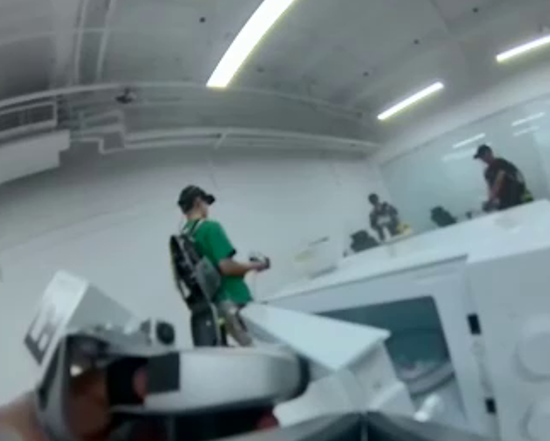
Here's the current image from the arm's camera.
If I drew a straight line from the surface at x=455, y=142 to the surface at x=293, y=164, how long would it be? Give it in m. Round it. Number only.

3.1

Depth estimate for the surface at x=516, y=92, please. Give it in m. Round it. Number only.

3.1

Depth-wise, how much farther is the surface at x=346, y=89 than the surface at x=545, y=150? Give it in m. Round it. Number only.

2.0

